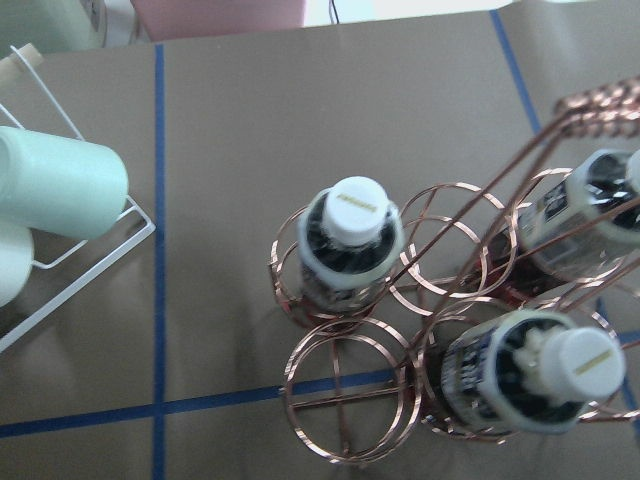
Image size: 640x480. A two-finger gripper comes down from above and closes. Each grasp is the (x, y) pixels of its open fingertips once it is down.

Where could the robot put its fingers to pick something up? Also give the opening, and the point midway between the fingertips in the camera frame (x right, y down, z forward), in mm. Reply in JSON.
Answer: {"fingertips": [[287, 188], [401, 266]], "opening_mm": 75, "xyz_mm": [12, -9, 250]}

